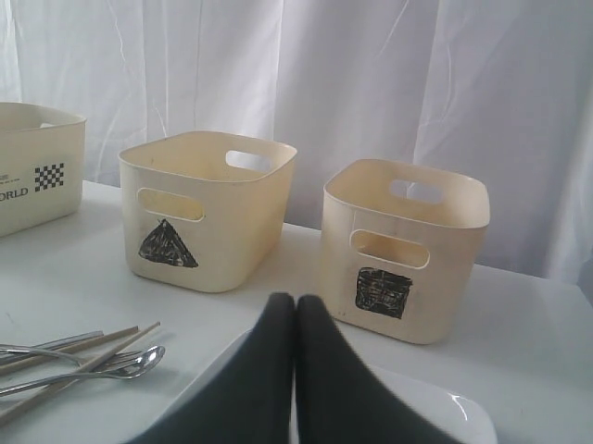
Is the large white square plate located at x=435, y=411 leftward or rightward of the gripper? right
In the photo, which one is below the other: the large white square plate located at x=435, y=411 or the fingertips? the large white square plate located at x=435, y=411
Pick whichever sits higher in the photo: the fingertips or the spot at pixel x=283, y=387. the fingertips
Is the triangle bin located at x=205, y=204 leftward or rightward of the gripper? left
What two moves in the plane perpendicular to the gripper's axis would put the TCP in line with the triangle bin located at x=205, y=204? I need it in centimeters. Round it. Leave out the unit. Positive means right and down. -9, 10
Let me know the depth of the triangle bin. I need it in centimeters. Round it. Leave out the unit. 49
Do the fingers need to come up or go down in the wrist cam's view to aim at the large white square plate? down
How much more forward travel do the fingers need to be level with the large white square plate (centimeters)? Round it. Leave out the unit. 22
